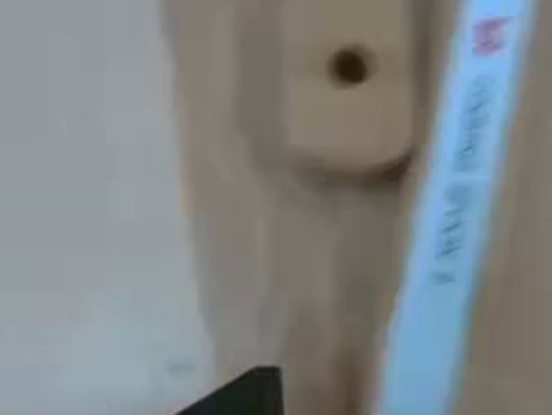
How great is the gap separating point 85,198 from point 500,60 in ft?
0.277

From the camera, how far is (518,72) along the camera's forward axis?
0.143 meters

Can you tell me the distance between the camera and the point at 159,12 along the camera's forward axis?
158mm

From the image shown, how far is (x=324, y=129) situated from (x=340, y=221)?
0.72 inches

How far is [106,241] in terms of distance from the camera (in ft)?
0.490

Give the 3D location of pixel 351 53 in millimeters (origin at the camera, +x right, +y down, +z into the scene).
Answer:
(16, -30, 151)

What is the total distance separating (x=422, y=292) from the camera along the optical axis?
0.136 metres

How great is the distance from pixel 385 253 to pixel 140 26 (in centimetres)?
6.7

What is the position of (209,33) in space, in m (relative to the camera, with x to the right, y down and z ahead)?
(-0.012, -0.034, 0.156)

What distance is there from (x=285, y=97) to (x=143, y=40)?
0.031 m

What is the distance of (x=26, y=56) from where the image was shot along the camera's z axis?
0.522 feet

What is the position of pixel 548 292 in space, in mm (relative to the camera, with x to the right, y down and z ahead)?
(53, 16, 138)

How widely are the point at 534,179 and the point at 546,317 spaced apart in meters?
0.028

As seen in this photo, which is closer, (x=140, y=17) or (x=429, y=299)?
(x=429, y=299)

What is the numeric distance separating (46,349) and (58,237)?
21 millimetres

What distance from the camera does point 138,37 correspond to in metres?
0.157

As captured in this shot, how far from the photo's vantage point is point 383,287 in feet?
0.462

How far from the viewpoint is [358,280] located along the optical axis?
0.468 feet

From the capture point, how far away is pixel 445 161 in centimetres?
14.0

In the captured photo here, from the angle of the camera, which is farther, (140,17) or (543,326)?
(140,17)
